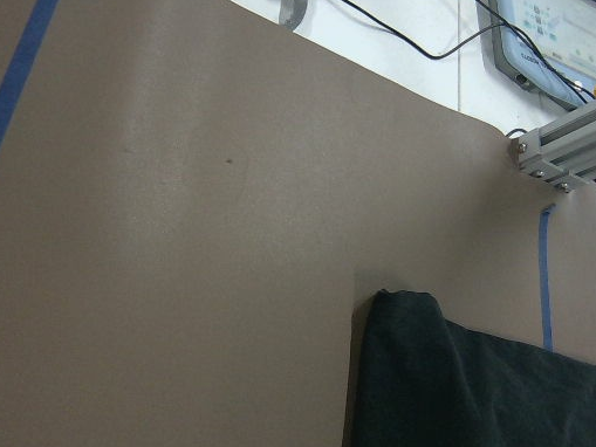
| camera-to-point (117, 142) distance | 11.7 inches |
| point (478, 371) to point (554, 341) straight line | 4.2 inches |
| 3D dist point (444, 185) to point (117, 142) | 9.5 inches |
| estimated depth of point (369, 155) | 15.2 inches |
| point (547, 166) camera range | 17.7 inches |
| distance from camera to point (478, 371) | 14.1 inches |
